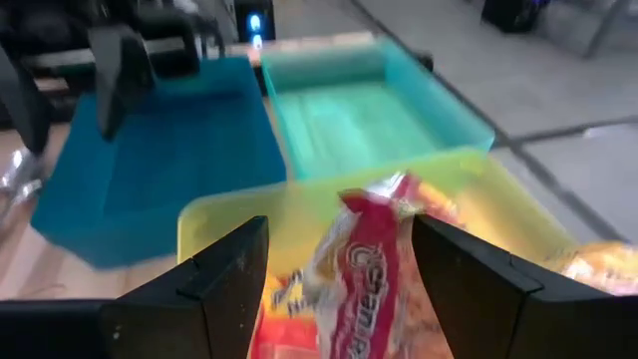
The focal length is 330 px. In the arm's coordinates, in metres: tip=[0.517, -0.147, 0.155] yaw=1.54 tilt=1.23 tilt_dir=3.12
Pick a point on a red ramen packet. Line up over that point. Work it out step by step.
Red ramen packet: pixel (366, 298)
Going straight down, the gripper lands at: (347, 250)
Gap right in the picture: about 0.006 m
Gap up in the picture: about -0.011 m
Picture right, in the arm's axes = (cos(yaw), sin(yaw)) = (cos(1.54), sin(1.54)) = (0.031, 1.000)
Picture up, in the arm's axes = (-sin(yaw), cos(yaw)) = (-1.000, 0.031)
Move = gap right * picture right + gap up * picture up = 0.006 * (0.031, 1.000) + (-0.011) * (-1.000, 0.031) = (0.011, 0.006) m
Goal = tip + move = (0.517, -0.147) + (0.011, 0.006) = (0.528, -0.141) m
Length of the move = sqrt(0.011^2 + 0.006^2) = 0.013 m
Lined up before moving (within 0.02 m)? 0.013 < 0.02, so yes
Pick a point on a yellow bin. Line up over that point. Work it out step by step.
Yellow bin: pixel (503, 217)
Going straight down, the gripper lands at: (347, 250)
Gap right in the picture: about 0.140 m
Gap up in the picture: about 0.110 m
Picture right, in the arm's axes = (cos(yaw), sin(yaw)) = (cos(1.54), sin(1.54)) = (0.031, 1.000)
Picture up, in the arm's axes = (-sin(yaw), cos(yaw)) = (-1.000, 0.031)
Move = gap right * picture right + gap up * picture up = 0.140 * (0.031, 1.000) + 0.110 * (-1.000, 0.031) = (-0.106, 0.143) m
Goal = tip + move = (0.517, -0.147) + (-0.106, 0.143) = (0.411, -0.004) m
Length of the move = sqrt((-0.106)^2 + 0.143^2) = 0.178 m
Lined up before moving (within 0.02 m)? 0.178 >= 0.02, so no
